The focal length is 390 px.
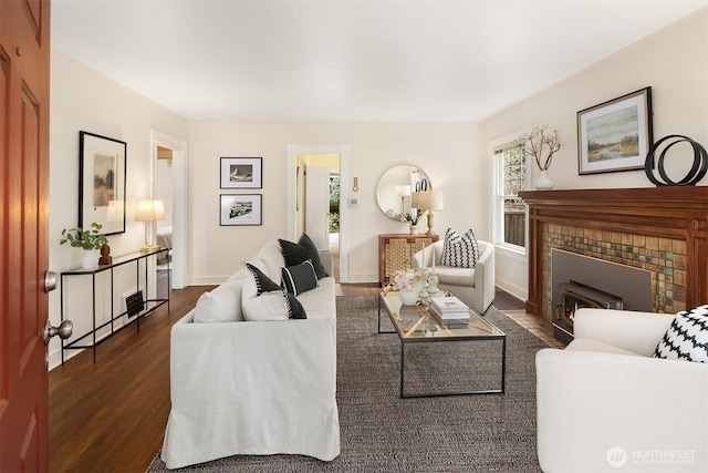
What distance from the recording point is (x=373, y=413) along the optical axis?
2277 millimetres

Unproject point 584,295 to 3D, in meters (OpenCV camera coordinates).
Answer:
(1.88, 0.48, 3.21)

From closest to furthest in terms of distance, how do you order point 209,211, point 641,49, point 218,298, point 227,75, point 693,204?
point 218,298
point 693,204
point 641,49
point 227,75
point 209,211

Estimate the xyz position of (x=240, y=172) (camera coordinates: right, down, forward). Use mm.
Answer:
(-1669, -944, 5797)

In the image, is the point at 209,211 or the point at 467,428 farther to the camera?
the point at 209,211

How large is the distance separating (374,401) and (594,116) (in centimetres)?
311

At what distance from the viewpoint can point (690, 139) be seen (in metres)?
2.57

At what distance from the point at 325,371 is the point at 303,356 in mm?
128

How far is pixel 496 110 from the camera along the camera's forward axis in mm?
5234

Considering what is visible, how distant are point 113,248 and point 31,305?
3372 mm

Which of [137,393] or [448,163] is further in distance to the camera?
[448,163]

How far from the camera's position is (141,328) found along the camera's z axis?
3896 mm

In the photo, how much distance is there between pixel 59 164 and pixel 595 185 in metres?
4.55

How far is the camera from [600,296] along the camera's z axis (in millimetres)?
3107

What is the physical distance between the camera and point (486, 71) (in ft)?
12.1

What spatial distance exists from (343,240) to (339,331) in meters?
2.42

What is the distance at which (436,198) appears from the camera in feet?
18.1

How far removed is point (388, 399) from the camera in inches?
96.1

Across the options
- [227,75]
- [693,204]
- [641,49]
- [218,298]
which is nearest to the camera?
[218,298]

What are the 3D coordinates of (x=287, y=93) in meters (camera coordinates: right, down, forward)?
(-0.74, -1.58, 4.36)

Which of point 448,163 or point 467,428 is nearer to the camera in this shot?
point 467,428

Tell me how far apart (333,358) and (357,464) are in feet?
1.64

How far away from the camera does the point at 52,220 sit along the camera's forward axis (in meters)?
3.02
